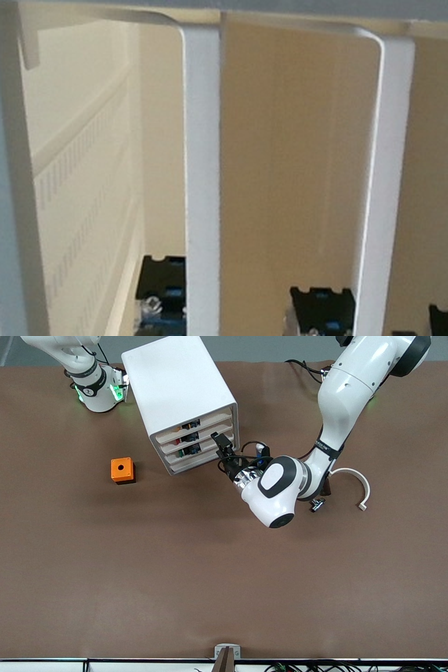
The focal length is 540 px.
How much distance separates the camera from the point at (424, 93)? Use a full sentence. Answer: The point at (424, 93) has a depth from the camera of 20.2 centimetres.
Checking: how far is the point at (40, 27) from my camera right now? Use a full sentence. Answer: The point at (40, 27) appears at a camera distance of 19.6 centimetres.
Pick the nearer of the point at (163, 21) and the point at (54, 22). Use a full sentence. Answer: Looking at the point at (163, 21) and the point at (54, 22), the camera sits closer to the point at (163, 21).
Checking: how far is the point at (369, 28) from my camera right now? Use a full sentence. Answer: Relative to the camera, the point at (369, 28) sits at a depth of 17.6 centimetres.
